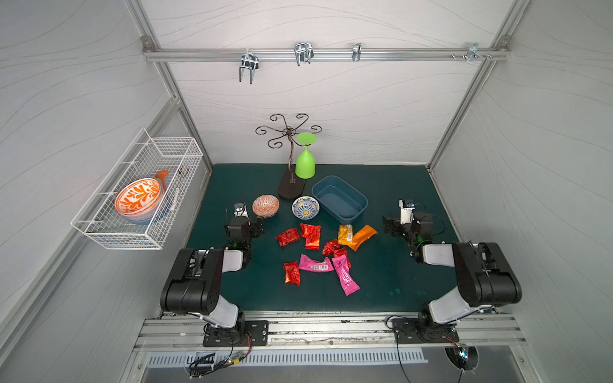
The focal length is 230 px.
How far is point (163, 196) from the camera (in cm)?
61.1
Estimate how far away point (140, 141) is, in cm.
75.9
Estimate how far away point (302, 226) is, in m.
0.98
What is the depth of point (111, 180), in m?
0.65
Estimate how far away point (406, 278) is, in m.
0.87
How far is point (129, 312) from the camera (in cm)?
71.4
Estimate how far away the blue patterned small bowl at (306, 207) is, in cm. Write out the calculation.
Real span ≈ 12.8 cm
Edges: (291, 207), (320, 207)
Span in the image = 320 - 291 = 29 px
Distance = focal length · real span / span in the image = 230 · 12.8 / 29 = 101.5 cm
